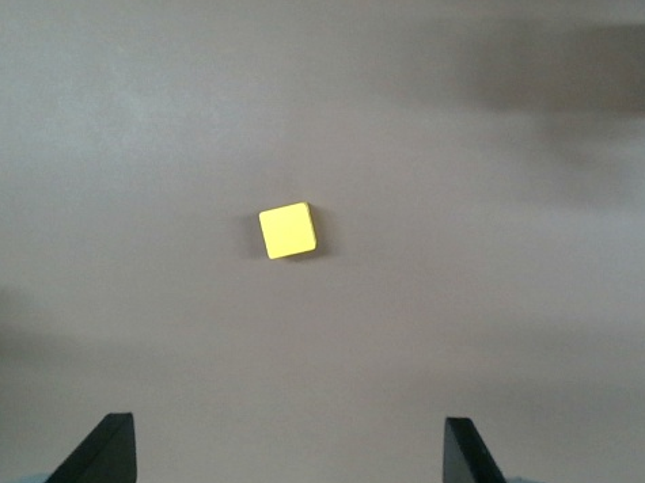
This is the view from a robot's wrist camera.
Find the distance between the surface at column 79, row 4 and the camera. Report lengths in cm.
Roughly 57.8 cm

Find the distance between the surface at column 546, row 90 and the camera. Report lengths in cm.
Roughly 56.3 cm

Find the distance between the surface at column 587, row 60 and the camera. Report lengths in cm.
Roughly 55.8 cm

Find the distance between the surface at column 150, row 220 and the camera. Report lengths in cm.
Roughly 59.6 cm

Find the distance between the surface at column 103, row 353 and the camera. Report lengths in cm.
Roughly 61.3 cm

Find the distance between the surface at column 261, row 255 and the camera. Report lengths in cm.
Roughly 59.4 cm

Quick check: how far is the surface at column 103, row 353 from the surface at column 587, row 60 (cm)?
Roughly 63.3 cm

